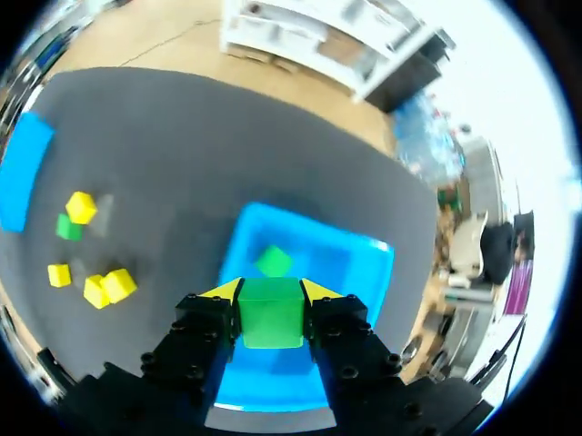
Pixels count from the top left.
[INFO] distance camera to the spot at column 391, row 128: 1.277 metres
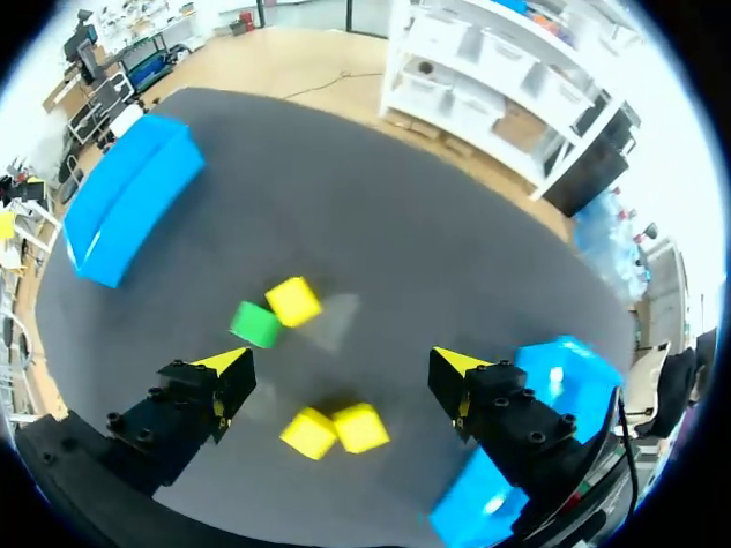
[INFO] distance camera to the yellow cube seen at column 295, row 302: 0.185 metres
